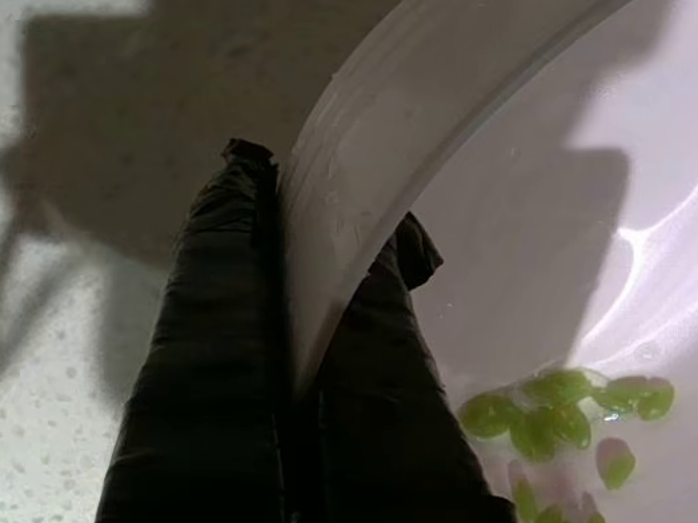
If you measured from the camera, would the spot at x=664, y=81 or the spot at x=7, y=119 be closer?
Should be the spot at x=664, y=81.

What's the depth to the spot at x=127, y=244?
Maybe 22.9 centimeters.

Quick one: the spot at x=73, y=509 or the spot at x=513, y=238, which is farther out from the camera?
The spot at x=73, y=509, by depth.

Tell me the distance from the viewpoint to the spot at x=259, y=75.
Depth: 22.7 centimeters.

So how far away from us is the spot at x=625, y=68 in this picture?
About 16.6 centimeters from the camera.

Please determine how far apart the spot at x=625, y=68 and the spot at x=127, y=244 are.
12.9 centimeters

